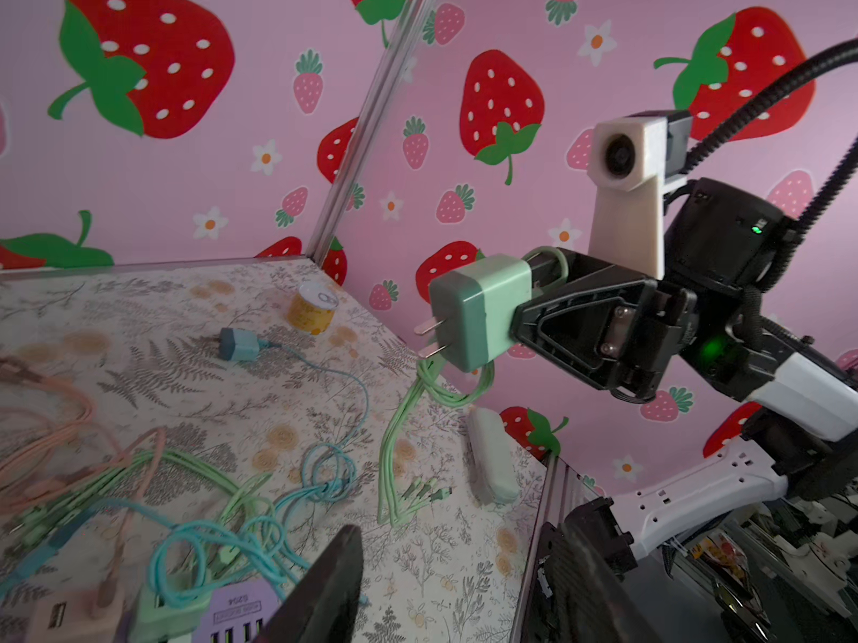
**Question:** What's the grasp width for the plug? Give it in centimeters. A rough figure will do. Return JSON.
**Answer:** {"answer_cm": 5}

